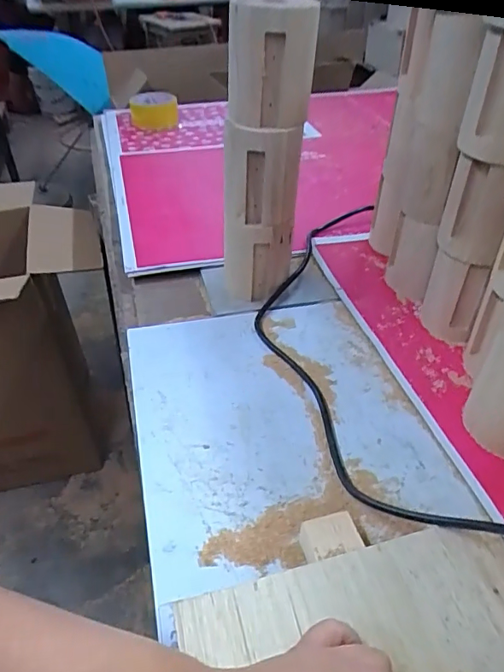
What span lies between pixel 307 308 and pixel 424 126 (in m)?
0.23

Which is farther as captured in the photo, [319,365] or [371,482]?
[319,365]

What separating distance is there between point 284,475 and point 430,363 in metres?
0.21

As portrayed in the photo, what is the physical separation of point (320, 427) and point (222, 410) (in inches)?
3.63

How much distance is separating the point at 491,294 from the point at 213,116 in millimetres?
1018

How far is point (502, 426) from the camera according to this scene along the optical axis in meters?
0.43

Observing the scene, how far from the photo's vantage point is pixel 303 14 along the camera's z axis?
462mm

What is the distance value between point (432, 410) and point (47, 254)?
116.3 centimetres

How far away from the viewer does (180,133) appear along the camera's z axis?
3.755 feet

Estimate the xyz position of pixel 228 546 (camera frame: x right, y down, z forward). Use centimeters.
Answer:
(-1.7, 15.4, 37.3)

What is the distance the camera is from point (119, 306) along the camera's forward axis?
2.117ft

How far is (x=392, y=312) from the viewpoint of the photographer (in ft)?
1.99

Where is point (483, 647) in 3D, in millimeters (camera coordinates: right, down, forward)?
(136, 182, 298)

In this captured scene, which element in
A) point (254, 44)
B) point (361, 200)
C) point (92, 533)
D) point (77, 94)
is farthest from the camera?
point (77, 94)

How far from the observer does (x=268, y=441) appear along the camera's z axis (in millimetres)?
452

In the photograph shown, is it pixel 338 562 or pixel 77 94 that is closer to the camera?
pixel 338 562

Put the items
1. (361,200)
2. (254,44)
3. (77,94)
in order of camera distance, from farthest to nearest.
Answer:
1. (77,94)
2. (361,200)
3. (254,44)

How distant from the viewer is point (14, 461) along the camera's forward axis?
1.09 meters

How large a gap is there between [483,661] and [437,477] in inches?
5.99

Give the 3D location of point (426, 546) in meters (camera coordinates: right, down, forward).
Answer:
(0.118, 0.143, 0.345)

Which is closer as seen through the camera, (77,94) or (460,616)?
(460,616)

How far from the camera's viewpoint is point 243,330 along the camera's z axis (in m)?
0.57

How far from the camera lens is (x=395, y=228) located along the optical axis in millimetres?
627
